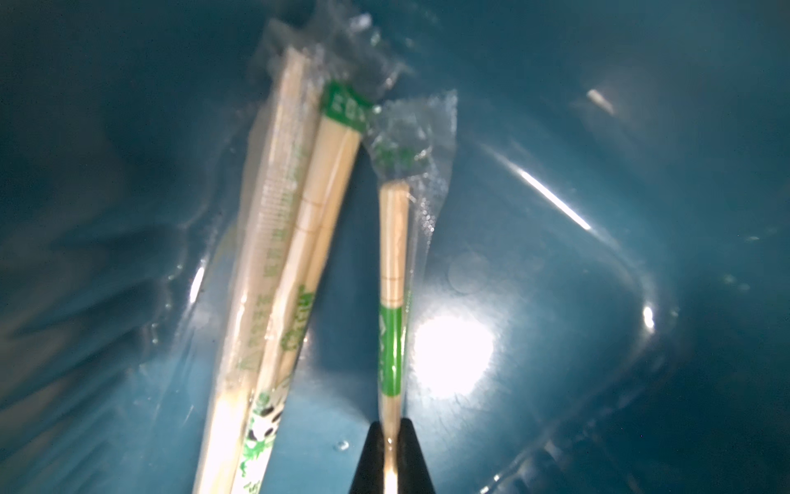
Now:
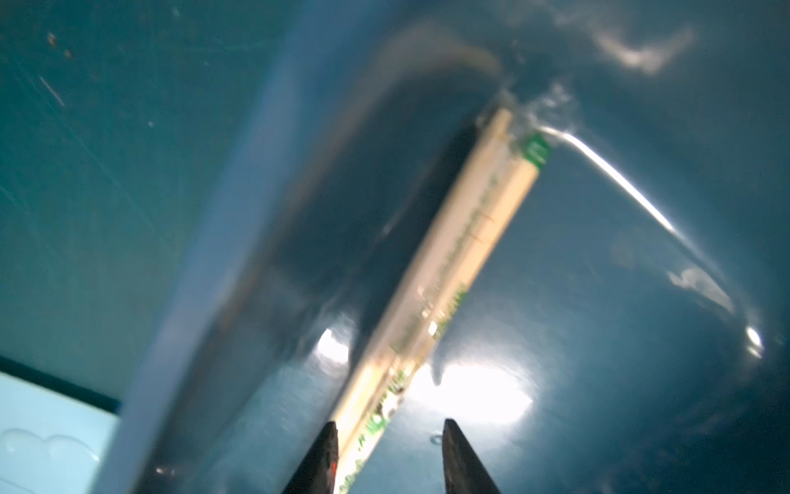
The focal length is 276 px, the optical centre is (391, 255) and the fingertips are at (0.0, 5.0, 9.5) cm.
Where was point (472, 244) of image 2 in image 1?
[296, 235]
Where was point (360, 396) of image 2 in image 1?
[224, 429]
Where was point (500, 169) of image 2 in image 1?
[304, 136]
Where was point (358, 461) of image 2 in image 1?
[249, 485]
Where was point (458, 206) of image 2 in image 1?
[263, 193]
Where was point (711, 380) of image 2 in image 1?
[618, 355]
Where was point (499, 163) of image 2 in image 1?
[302, 129]
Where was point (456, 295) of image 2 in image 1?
[297, 298]
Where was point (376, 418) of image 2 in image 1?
[251, 444]
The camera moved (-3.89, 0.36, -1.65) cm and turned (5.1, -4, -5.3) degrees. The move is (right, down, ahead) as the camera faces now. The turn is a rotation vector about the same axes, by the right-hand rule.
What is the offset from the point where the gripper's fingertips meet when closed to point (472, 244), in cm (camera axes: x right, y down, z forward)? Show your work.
Match in image 1: (296, 235)
Lens distortion: small
With the camera's turn undone = (296, 235) rotated by (-5.1, 4, 5.3) degrees = (318, 252)
Parallax in x = 318 - 472 = -154 px
Pixels from centre = 318 - 391 = -73 px
Depth = (focal length * move right - pixels from centre * move ahead) / parallax = (276 * (-3.89) - (-73) * (-1.65)) / (-154) = (-1073.64 - 120.45) / (-154) = -1194.09 / (-154) = 7.8 cm
Right of the camera = (x - centre x) * depth / focal length = (472 - 391) * 7.8 / 276 = 2.3 cm
Down from the camera = (y - centre y) * depth / focal length = (244 - 255) * 7.8 / 276 = -0.3 cm
Offset = (right, down, depth) - fingertips = (2.3, -0.3, 7.8) - (0.0, 5.0, 9.5) = (2.3, -5.3, -1.7) cm
Would closing now pinch that exact spot? no
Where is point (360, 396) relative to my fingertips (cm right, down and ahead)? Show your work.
Match in image 1: (224, 429)
Lens distortion: small
With the camera's turn undone = (224, 429) rotated by (-5.1, 4, 5.3) degrees = (224, 441)
Parallax in x = 224 - 360 = -136 px
Pixels from centre = 224 - 391 = -167 px
Depth = (focal length * move right - pixels from centre * move ahead) / parallax = (276 * (-3.89) - (-167) * (-1.65)) / (-136) = (-1073.64 - 275.55) / (-136) = -1349.19 / (-136) = 9.9 cm
Right of the camera ≈ -1.1 cm
Down from the camera ≈ 4.7 cm
Offset = (right, down, depth) - fingertips = (-1.1, 4.7, 9.9) - (0.0, 5.0, 9.5) = (-1.1, -0.3, 0.4) cm
Would closing now pinch that exact spot? maybe
